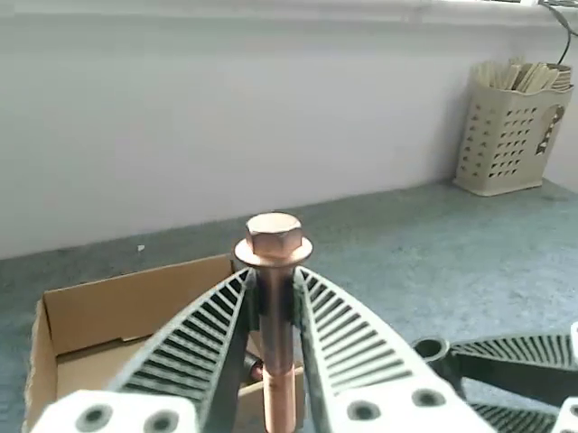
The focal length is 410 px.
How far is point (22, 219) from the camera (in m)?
0.43
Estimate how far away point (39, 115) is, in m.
0.40
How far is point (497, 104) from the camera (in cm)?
58.7
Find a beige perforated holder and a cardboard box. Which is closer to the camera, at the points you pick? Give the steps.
Beige perforated holder: at (512, 126), depth ≈ 59.7 cm
Cardboard box: at (91, 325), depth ≈ 32.6 cm
Comparison: 32.6 < 59.7
Closer to the camera: cardboard box
